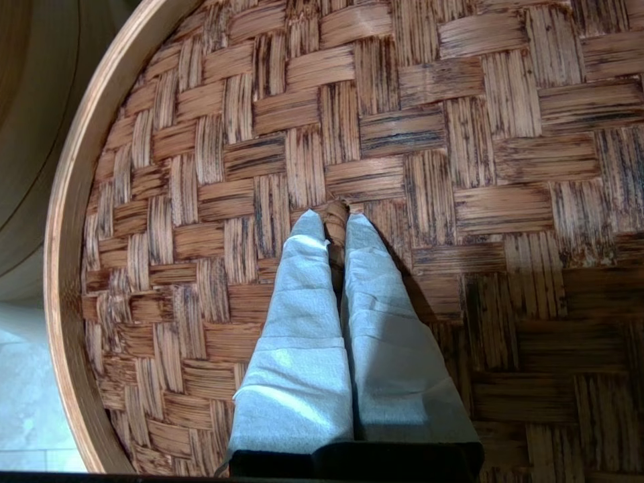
The straight-line distance between the lid @ (468, 168) and the spot at (469, 201) is 1 cm.
Along the camera's viewing axis, the lid @ (468, 168) is 12 cm out.
The spot at (497, 188) lies at a distance from the spot at (276, 194) of about 6 cm.
Between the spot at (588, 433) and the spot at (276, 194), the object deeper in the scene is the spot at (276, 194).
Going straight from the spot at (588, 433) to the spot at (561, 98) covers 8 cm.
From the lens, the spot at (463, 229) is about 12 cm away.
The spot at (469, 201) lies at roughly 12 cm from the camera.
